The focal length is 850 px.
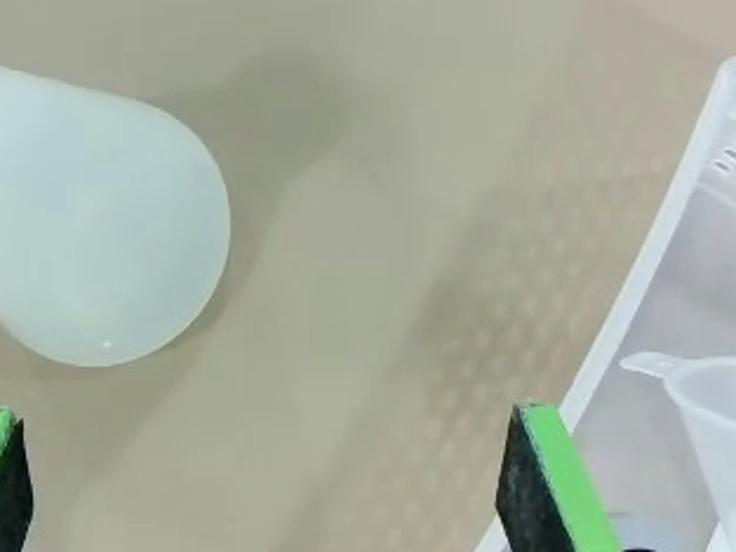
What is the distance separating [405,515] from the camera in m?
0.301

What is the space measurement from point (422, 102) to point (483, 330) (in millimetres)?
90

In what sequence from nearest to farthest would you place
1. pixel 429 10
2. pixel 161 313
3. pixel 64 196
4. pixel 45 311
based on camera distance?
pixel 64 196 < pixel 45 311 < pixel 161 313 < pixel 429 10

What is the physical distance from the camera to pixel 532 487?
0.125 meters

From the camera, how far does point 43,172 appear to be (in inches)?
8.17

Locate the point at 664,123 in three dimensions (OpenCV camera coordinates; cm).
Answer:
(11.6, -5.7, 31.5)

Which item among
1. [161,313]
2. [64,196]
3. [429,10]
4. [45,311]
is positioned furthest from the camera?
[429,10]

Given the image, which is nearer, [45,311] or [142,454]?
[45,311]

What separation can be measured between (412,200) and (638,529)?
0.216 meters

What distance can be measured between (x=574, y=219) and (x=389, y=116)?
8.1 centimetres

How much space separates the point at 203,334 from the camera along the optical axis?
12.45 inches

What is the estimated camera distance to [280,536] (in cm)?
30.3

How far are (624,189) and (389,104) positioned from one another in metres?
0.096

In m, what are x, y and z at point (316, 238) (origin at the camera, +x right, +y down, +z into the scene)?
(-0.019, -0.014, 0.319)

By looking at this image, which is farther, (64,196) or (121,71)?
(121,71)

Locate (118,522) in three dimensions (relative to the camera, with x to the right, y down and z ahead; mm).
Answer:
(-93, 96, 308)

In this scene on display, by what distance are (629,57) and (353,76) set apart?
110mm

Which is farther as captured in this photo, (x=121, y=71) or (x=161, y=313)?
(x=121, y=71)

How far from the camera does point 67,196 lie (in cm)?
22.1

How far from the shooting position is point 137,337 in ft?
0.970

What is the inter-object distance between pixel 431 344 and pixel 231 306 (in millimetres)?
76

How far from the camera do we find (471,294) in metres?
0.311

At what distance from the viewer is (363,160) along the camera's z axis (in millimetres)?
321
